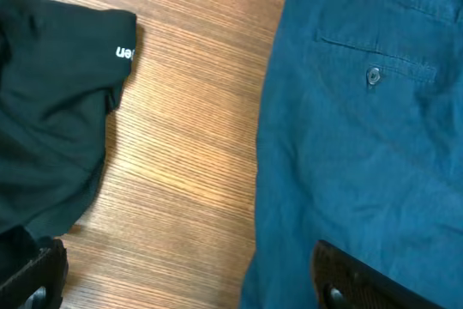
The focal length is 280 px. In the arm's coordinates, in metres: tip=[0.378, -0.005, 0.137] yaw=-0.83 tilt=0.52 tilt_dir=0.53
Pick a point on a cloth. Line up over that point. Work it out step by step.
Cloth: at (360, 132)
Going straight down, the gripper lands at: (168, 202)
Gap right in the image ≈ 0.171 m
Gap up in the image ≈ 0.062 m
Image right, in the arm's axes = (cos(yaw), sin(yaw)) = (cos(-0.83), sin(-0.83)) = (0.675, -0.738)
Image up, in the arm's axes = (-sin(yaw), cos(yaw)) = (0.738, 0.675)
Move = gap right * image right + gap up * image up = 0.171 * (0.675, -0.738) + 0.062 * (0.738, 0.675) = (0.161, -0.084) m
New position = tip + move = (0.378, -0.005) + (0.161, -0.084) = (0.539, -0.089) m
Length of the move = sqrt(0.161^2 + (-0.084)^2) = 0.182 m
Lined up already (within 0.02 m)? 0.182 >= 0.02, so no
